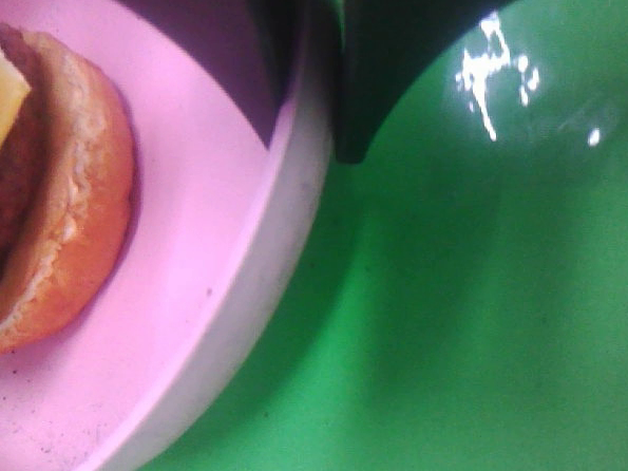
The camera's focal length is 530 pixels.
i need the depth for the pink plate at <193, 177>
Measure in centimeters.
14.1 cm.
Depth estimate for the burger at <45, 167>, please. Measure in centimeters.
14.5 cm.
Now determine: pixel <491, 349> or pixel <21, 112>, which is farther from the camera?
Pixel <21, 112>.
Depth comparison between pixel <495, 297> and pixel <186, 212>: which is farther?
Pixel <186, 212>.
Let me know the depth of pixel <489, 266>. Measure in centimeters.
11.6 cm.
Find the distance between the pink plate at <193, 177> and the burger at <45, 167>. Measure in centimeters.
4.0 cm.
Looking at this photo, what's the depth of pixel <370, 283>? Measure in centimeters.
13.0 cm.
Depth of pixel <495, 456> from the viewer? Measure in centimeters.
10.7 cm.
